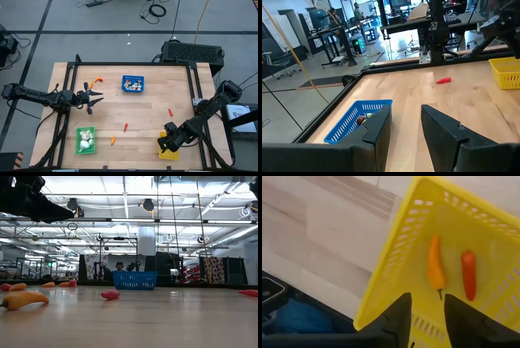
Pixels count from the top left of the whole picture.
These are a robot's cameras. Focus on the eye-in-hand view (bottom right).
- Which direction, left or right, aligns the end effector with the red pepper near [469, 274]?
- right
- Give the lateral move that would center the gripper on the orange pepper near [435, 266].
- 0.4 in to the right
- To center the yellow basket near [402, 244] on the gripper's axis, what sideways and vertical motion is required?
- 0.8 in to the left; 1.1 in up
